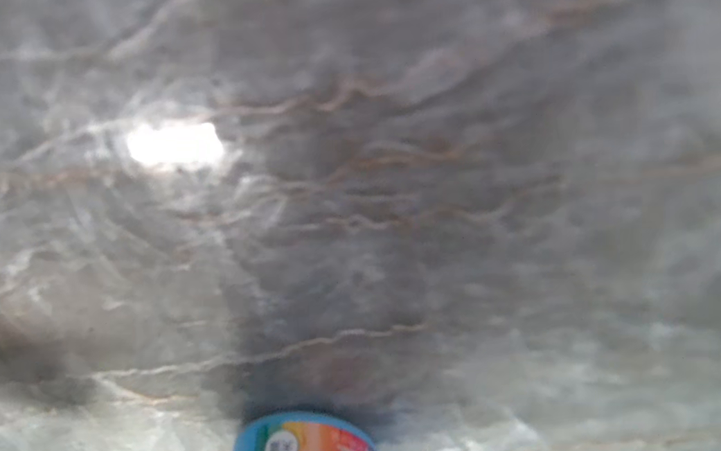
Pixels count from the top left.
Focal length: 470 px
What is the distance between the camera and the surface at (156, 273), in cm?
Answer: The depth is 7.6 cm.
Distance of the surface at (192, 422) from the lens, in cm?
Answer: Maybe 10.2 cm.
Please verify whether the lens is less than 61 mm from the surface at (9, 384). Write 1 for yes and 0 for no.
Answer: 0
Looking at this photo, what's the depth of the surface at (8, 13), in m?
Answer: Approximately 0.052 m.
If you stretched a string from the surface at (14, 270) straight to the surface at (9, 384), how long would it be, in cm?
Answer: approx 3.8 cm
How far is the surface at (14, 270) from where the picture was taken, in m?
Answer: Estimated at 0.076 m.
